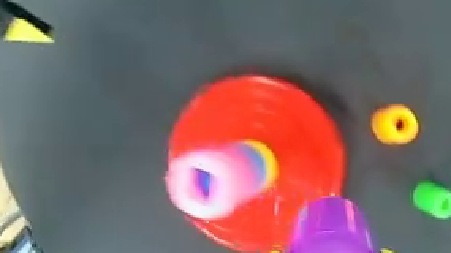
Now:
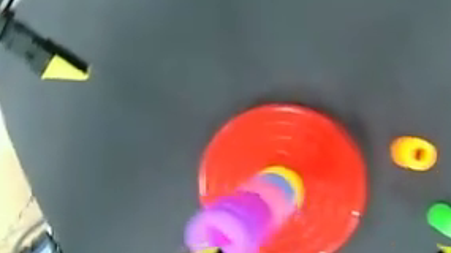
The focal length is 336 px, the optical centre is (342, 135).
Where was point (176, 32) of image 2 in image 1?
[149, 6]
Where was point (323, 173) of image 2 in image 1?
[298, 147]
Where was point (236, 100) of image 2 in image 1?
[208, 72]
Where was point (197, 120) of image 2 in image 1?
[167, 95]
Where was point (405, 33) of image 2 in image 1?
[384, 3]
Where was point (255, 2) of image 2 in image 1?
out of view
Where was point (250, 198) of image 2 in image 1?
moved
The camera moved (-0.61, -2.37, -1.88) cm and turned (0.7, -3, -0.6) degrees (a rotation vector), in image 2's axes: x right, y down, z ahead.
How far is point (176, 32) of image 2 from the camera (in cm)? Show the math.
Same point in image 1: (149, 6)
Lens distortion: too large to triangulate
Estimated depth ~ 34.4 cm
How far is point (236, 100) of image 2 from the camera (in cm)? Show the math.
Same point in image 1: (208, 72)
Lens distortion: too large to triangulate
Estimated depth ~ 34.6 cm
